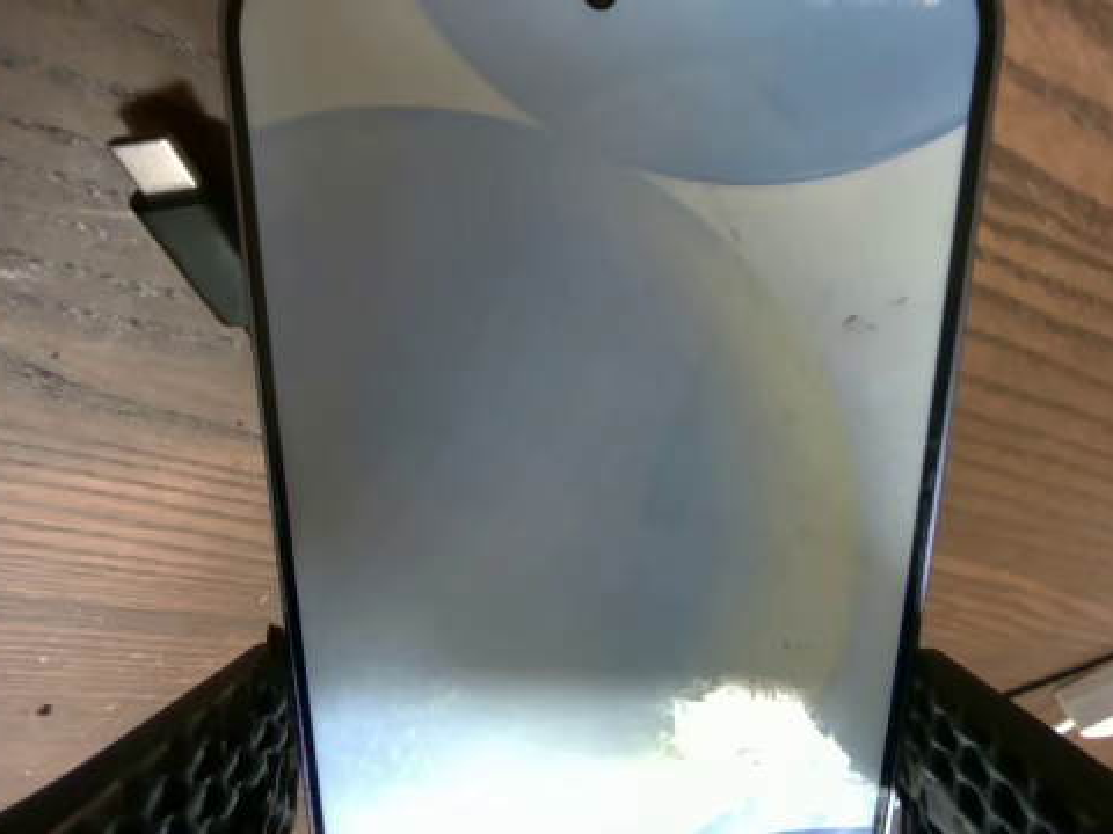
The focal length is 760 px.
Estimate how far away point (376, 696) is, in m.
0.086
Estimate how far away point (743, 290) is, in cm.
7.4
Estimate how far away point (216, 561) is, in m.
0.150
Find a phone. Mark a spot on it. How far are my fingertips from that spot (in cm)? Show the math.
Where the fingertips would meet: pixel (594, 685), depth ≈ 9.5 cm
Phone: pixel (608, 207), depth ≈ 7.1 cm
Ahead = object depth − fingertip depth = 7.1 − 9.5 = -2.4 cm
Right of the fingertips ≈ 0.2 cm
Down from the fingertips ≈ -5.4 cm
Straight-line distance = √(ahead² + right² + down²) = √((-2.4)² + 0.2² + (-5.4)²) = 5.9 cm
